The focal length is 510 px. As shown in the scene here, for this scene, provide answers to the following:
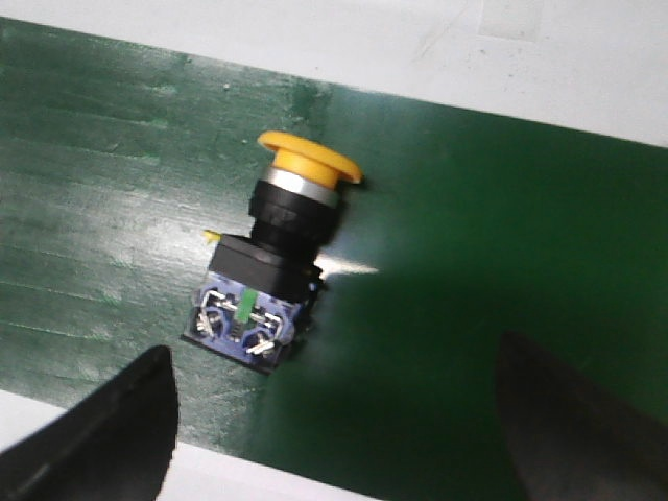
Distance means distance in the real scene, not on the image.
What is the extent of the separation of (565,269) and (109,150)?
0.591 feet

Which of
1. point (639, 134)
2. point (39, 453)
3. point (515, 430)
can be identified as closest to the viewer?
point (39, 453)

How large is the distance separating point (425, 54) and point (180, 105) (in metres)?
0.14

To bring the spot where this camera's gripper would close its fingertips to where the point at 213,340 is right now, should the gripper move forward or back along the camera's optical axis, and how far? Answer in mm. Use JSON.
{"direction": "forward", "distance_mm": 55}

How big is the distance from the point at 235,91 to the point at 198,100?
15 mm

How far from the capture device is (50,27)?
21.5 centimetres

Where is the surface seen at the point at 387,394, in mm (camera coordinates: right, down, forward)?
(21, 57, 189)

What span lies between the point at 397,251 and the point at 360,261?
1.4 centimetres

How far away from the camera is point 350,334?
0.629 feet

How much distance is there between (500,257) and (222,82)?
126 mm

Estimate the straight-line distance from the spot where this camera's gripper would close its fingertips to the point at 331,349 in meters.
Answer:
0.08

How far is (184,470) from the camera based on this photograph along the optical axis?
0.26 m

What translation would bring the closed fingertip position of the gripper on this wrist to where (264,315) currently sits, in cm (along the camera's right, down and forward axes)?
(-2.5, -0.6, 5.3)

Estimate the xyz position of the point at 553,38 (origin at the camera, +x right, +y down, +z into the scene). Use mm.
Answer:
(116, -104, 269)

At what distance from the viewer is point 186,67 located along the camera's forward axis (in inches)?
8.13

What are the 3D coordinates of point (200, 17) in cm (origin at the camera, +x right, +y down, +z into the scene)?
(-6.9, -11.7, 27.5)

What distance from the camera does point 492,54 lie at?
270 millimetres

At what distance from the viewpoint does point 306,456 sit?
189 mm

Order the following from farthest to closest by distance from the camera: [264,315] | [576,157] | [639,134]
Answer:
[639,134] > [576,157] > [264,315]

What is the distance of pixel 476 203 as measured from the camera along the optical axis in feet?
0.63

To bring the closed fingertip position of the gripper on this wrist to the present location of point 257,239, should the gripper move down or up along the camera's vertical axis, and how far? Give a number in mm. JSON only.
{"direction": "up", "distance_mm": 32}

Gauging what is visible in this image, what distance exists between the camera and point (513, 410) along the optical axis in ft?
0.35

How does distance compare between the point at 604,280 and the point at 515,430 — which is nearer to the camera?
the point at 515,430

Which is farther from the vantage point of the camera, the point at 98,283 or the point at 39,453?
the point at 98,283

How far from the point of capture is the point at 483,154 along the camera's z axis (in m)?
0.19

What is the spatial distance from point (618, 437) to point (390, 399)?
0.12m

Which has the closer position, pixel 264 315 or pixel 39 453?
pixel 39 453
